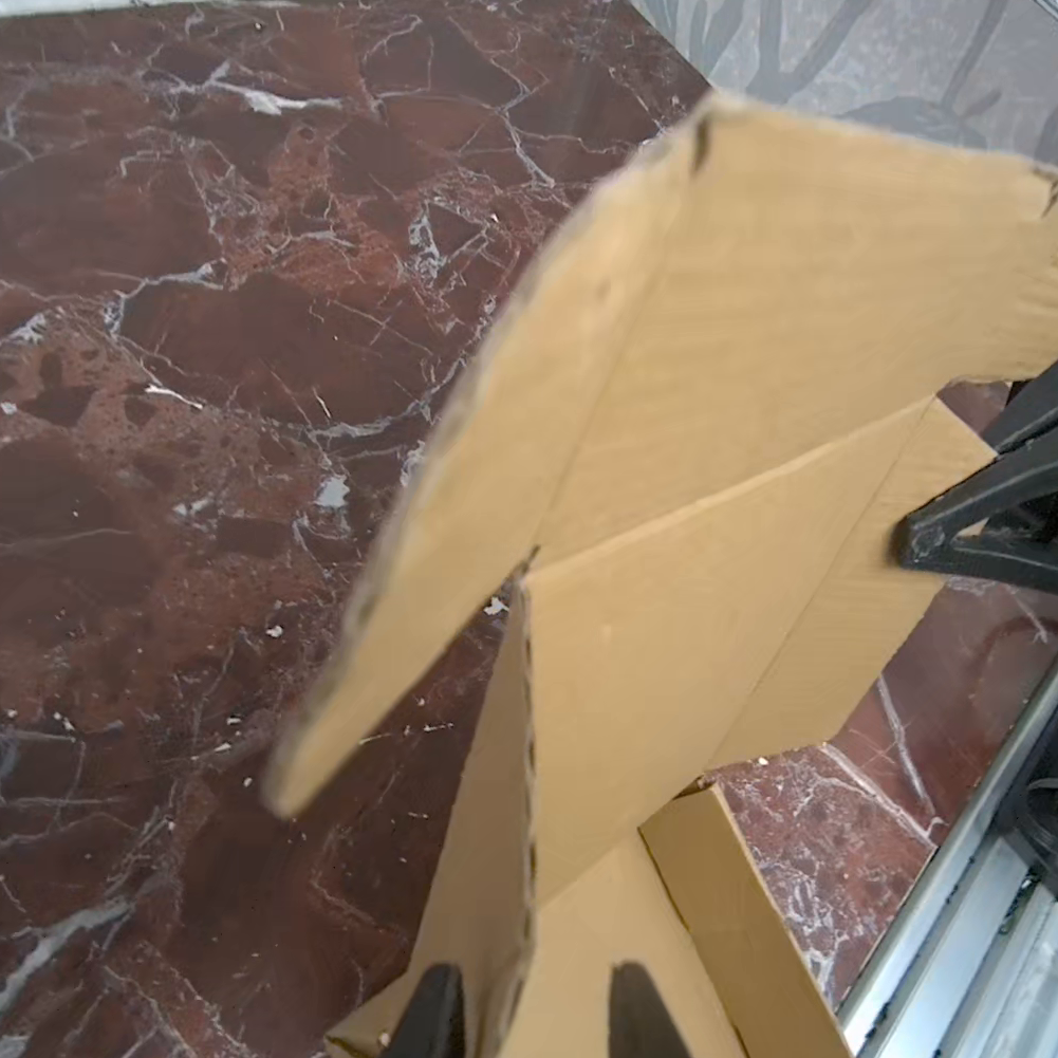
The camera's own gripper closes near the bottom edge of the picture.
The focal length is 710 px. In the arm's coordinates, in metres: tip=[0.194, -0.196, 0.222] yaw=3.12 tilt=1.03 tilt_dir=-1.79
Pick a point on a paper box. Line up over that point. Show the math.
Paper box: pixel (702, 573)
Where the gripper would land: (364, 1037)
Error right in the picture: about 0.040 m
Error up in the picture: about 0.076 m
Picture right, in the arm's axes = (cos(yaw), sin(yaw)) = (cos(3.12), sin(3.12)) = (-1.000, 0.022)
Picture up, in the arm's axes = (-sin(yaw), cos(yaw)) = (-0.022, -1.000)
Move = error right * picture right + error up * picture up = 0.040 * (-1.000, 0.022) + 0.076 * (-0.022, -1.000) = (-0.042, -0.075) m
Goal = tip + move = (0.194, -0.196) + (-0.042, -0.075) = (0.152, -0.271) m
Distance to move = sqrt((-0.042)^2 + (-0.075)^2) = 0.086 m
Lined up to begin with (within 0.02 m)? 0.086 >= 0.02, so no
